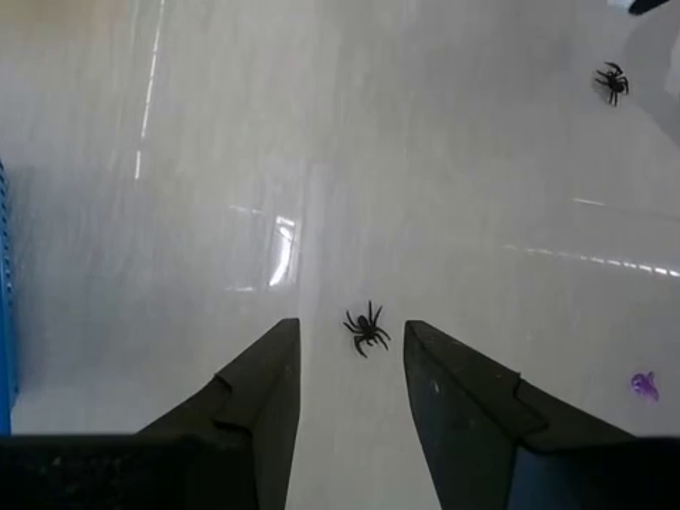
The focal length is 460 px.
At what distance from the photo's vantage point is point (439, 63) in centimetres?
33.0

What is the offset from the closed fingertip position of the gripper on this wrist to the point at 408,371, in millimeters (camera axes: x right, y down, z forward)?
(12, 6, -8)

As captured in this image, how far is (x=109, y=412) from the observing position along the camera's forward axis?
24.1 centimetres

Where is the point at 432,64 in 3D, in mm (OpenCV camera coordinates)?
(65, -134, 328)

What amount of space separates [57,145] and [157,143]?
0.053m

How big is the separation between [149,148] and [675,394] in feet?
1.405

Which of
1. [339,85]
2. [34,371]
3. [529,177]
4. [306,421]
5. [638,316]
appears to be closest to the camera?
[34,371]

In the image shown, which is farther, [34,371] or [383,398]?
[383,398]

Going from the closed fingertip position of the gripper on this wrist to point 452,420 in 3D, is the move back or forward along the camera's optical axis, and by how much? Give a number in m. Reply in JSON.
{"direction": "back", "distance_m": 0.031}

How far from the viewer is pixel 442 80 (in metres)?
0.330

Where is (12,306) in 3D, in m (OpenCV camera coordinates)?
(-0.168, 0.026, 0.223)

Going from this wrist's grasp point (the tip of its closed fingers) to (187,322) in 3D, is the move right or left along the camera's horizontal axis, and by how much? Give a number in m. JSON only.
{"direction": "left", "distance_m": 0.091}

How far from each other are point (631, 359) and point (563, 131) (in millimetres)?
183

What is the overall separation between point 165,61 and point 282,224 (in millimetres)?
119

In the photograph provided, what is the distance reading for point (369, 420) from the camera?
0.289 metres

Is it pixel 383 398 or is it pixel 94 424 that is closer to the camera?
pixel 94 424

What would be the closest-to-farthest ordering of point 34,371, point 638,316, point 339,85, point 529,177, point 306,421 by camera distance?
1. point 34,371
2. point 306,421
3. point 339,85
4. point 529,177
5. point 638,316

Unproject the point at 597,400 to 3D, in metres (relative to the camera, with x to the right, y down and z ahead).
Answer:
(0.190, 0.108, 0.349)

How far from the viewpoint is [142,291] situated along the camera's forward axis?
0.252m

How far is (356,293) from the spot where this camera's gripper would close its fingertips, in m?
0.184

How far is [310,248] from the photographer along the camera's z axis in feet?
0.939

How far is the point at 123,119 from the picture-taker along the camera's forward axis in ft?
0.841

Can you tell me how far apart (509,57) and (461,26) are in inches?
1.75

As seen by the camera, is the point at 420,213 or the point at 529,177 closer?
the point at 420,213

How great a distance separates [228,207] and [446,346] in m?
0.207

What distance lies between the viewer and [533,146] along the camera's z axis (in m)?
0.350

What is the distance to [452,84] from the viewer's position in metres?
0.332
